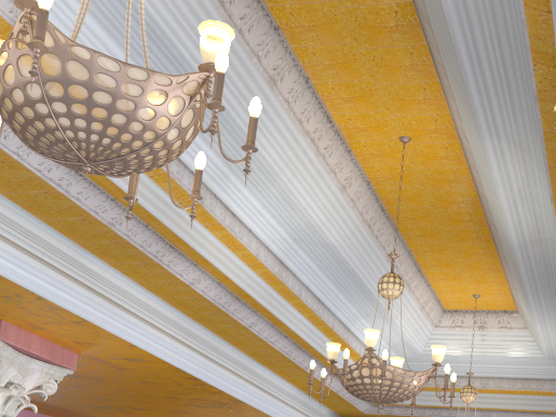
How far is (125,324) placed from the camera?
716 cm

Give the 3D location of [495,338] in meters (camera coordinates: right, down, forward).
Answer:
(2.68, 1.56, 11.28)

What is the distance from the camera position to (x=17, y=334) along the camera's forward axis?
7.26 m

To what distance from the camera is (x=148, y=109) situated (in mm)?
3035

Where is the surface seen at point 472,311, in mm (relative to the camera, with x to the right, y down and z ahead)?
(2386, 1235, 11310)

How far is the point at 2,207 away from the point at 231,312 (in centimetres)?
262

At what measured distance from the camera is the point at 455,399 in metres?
11.9

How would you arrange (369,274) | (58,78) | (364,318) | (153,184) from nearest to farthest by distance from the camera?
(58,78) < (153,184) < (369,274) < (364,318)

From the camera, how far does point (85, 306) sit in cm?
670

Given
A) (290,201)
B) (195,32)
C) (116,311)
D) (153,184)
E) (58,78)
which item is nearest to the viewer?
(58,78)

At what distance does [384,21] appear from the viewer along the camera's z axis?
6.00m

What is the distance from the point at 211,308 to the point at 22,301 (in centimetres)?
210

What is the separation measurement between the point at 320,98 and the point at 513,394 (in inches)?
245

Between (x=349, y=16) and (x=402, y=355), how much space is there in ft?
21.6

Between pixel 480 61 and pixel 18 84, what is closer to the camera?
pixel 18 84

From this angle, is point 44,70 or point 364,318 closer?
point 44,70

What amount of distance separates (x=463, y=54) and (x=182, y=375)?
431 cm

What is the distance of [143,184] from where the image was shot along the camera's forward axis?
6406mm

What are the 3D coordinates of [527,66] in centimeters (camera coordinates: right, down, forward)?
(131, -72, 507)

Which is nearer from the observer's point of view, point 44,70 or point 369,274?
point 44,70

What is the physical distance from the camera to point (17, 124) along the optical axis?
3.15 metres

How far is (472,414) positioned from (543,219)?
18.2 ft

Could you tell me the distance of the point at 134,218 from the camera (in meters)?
6.61
